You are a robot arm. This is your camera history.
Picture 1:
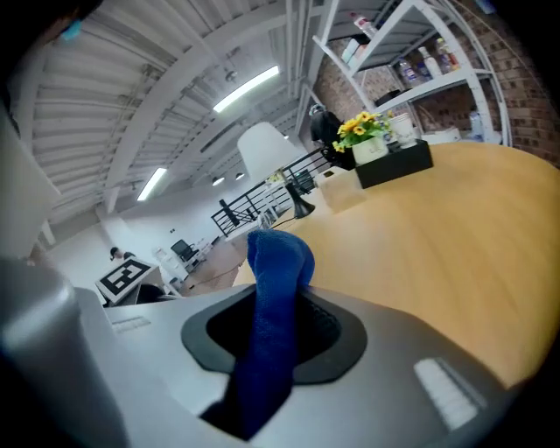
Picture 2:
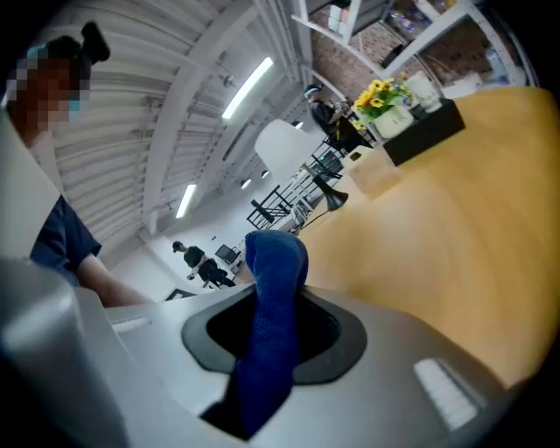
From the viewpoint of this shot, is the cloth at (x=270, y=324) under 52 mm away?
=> no
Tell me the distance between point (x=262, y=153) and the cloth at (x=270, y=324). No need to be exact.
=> 450 mm
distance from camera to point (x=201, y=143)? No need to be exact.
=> 2546 mm
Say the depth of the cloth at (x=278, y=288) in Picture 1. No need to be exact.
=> 85 mm
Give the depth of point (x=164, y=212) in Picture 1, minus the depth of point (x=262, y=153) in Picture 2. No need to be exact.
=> 2999 mm
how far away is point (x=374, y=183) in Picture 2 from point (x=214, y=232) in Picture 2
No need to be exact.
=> 4671 mm
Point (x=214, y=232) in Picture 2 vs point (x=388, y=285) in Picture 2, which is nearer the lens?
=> point (x=388, y=285) in Picture 2
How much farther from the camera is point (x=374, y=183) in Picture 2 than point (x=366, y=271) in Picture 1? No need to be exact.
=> 174 mm
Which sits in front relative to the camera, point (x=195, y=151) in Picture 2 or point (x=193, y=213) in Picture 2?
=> point (x=195, y=151) in Picture 2
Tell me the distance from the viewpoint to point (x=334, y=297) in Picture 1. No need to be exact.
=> 74 mm
